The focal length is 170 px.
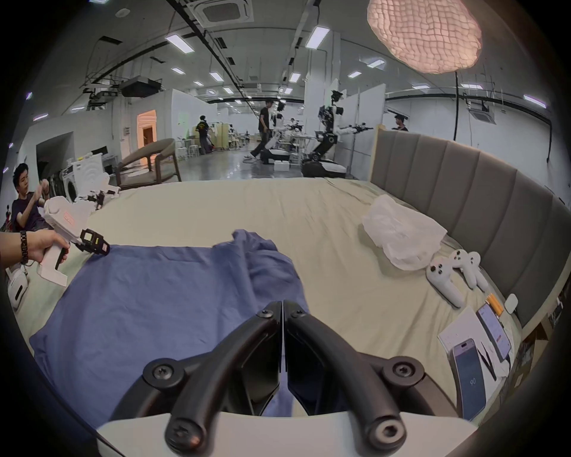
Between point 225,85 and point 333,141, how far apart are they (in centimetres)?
665.5

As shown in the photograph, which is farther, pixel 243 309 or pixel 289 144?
pixel 289 144

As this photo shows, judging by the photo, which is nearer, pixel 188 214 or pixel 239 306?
pixel 239 306

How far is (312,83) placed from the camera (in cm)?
425.5

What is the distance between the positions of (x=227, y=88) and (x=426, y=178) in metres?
8.236

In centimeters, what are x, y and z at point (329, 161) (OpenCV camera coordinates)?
(72.2, -111.4, 260.6)

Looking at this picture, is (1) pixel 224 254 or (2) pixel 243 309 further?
(1) pixel 224 254

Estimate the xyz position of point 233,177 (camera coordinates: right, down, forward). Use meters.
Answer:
(-0.985, -0.954, 2.967)

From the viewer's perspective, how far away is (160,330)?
175 millimetres

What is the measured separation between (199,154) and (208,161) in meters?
1.819

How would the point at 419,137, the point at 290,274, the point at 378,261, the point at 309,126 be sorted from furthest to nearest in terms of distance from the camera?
the point at 309,126, the point at 419,137, the point at 378,261, the point at 290,274

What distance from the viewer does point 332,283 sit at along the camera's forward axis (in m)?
0.292

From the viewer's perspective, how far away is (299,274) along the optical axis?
1.011ft

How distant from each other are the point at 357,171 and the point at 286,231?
300.8 centimetres

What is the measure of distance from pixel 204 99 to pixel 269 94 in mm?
2958

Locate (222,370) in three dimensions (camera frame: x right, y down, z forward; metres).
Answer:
(-0.023, 0.053, 0.045)

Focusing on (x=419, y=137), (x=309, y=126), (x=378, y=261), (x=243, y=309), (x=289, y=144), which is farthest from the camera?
(x=309, y=126)

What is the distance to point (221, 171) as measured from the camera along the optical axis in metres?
3.396

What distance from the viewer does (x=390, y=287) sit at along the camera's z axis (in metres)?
0.278

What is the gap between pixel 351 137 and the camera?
3008 mm

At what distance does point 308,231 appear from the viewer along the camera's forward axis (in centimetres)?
43.9

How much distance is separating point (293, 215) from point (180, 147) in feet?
22.964

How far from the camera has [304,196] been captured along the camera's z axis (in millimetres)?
661
